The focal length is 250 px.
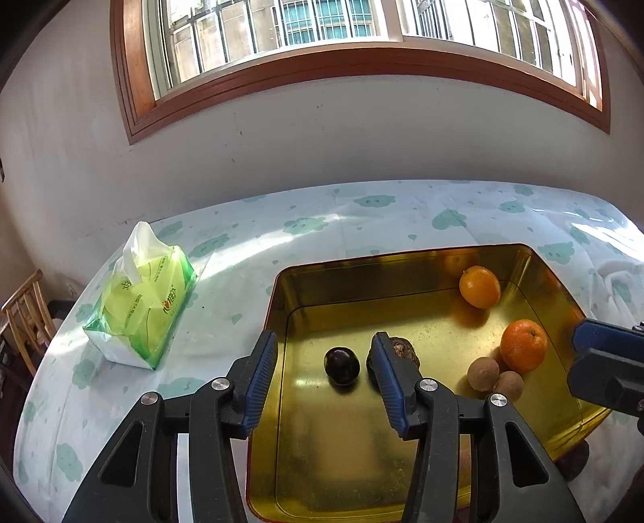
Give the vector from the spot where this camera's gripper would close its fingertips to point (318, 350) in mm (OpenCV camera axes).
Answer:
(-3, 27, 58)

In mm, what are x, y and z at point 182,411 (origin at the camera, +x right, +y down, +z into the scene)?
(-47, 47, 64)

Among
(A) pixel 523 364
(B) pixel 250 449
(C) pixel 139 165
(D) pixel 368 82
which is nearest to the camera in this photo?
(B) pixel 250 449

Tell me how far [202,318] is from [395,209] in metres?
0.297

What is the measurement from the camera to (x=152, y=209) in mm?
640

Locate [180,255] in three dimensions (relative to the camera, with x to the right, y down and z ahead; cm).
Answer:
(-16.2, -1.9, 24.7)

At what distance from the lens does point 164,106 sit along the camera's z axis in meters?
0.429

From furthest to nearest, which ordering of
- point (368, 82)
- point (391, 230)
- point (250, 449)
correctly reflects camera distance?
point (368, 82)
point (391, 230)
point (250, 449)

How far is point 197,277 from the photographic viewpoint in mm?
285

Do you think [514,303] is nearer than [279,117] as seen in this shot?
Yes

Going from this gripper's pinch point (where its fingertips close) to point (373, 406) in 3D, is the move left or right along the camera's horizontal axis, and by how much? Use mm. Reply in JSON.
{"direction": "right", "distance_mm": 34}

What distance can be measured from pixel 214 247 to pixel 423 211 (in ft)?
1.017

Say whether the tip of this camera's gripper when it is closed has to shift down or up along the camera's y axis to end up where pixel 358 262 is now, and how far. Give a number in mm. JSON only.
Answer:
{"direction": "up", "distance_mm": 42}

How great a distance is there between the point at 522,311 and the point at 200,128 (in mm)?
705

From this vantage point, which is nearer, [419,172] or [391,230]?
[391,230]

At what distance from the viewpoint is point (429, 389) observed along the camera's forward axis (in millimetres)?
73

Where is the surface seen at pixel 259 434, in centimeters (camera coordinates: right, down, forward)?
(-3.4, 8.6, 10.9)

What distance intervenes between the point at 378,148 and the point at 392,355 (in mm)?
517

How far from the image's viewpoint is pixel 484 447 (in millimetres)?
50

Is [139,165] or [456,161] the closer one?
[456,161]

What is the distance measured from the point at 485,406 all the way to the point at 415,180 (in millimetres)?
446

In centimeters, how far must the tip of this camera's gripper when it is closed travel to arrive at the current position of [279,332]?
6.1

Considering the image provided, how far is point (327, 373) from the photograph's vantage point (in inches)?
6.35

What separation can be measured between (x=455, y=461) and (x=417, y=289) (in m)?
0.183

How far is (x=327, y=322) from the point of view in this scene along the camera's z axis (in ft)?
0.687

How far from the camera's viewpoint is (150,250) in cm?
21.0

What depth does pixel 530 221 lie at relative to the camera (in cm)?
28.8
